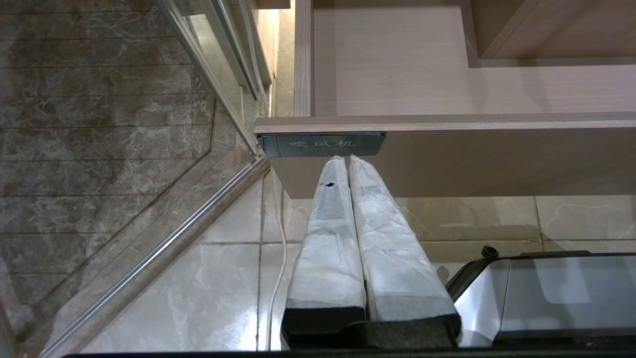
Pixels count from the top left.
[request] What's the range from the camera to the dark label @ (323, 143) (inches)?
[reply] 8.7in
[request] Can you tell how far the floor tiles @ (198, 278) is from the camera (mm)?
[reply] 508mm
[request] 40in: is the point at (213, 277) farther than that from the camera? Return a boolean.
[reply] false
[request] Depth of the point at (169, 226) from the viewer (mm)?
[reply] 504mm
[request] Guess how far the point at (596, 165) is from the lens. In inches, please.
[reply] 11.1in
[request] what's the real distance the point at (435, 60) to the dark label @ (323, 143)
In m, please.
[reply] 0.244m
